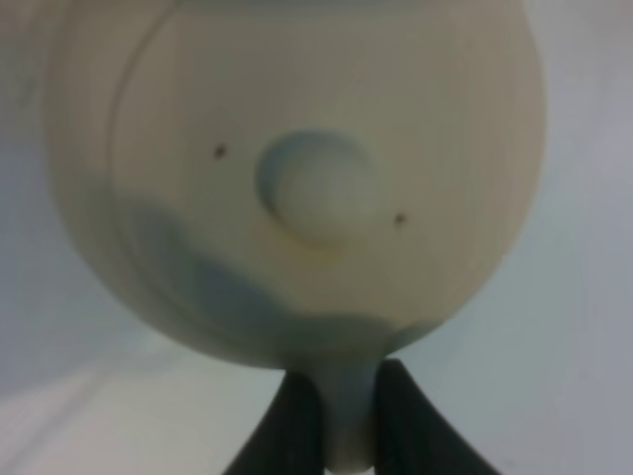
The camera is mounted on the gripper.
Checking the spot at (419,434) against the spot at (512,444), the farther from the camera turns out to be the spot at (512,444).
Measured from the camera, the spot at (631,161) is 8.6 inches away.
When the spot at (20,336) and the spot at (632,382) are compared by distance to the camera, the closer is the spot at (20,336).
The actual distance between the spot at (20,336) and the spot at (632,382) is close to 9.4 inches.
